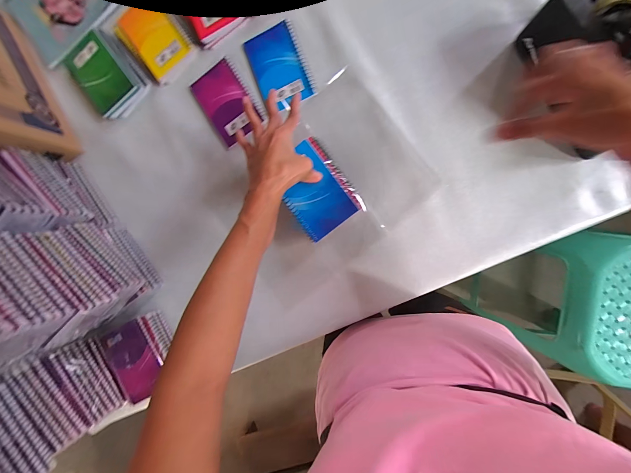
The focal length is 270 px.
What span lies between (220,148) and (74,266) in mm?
280

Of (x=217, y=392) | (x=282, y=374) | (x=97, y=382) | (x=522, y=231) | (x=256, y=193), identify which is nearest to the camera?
(x=217, y=392)

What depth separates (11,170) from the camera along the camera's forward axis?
411 mm

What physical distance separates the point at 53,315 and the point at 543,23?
69.7 centimetres

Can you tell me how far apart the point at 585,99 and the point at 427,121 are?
22.5 cm

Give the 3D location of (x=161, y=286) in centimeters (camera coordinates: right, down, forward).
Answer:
(-28.8, 9.3, 50.8)

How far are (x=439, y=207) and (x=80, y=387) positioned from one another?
0.644 m

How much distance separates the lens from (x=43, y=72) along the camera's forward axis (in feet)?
1.720

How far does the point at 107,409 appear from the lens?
455 mm

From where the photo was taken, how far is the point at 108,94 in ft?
1.599

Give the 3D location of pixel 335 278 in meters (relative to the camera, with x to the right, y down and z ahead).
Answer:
(0.034, 0.073, 0.471)

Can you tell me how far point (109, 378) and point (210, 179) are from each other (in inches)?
15.60

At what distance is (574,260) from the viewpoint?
637 millimetres

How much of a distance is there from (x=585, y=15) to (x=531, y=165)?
17.3cm

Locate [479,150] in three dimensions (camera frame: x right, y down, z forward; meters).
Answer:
(0.246, -0.128, 0.407)

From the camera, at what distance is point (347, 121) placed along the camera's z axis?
0.439m

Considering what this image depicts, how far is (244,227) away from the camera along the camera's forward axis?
299mm

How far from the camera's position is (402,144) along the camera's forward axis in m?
0.428

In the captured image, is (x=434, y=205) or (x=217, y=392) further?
(x=434, y=205)

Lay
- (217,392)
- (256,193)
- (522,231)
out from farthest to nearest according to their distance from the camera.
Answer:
1. (522,231)
2. (256,193)
3. (217,392)

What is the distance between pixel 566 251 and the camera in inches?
25.49

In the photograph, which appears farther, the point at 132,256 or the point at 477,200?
the point at 132,256

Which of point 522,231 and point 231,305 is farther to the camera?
point 522,231
